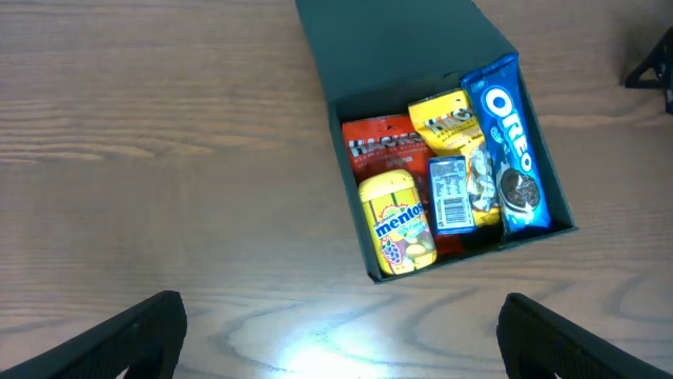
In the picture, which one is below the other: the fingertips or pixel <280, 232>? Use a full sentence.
The fingertips appear below pixel <280, 232> in the picture.

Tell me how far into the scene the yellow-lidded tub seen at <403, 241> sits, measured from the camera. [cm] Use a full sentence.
Seen from the camera, the yellow-lidded tub seen at <403, 241> lies at a depth of 30.5 cm.

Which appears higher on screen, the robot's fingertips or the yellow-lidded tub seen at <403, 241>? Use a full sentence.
In the 2D image, the yellow-lidded tub seen at <403, 241> appears higher than the robot's fingertips.

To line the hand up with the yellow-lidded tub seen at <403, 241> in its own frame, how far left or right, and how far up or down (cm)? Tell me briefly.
Shift 5.8 cm right and 10.4 cm down.

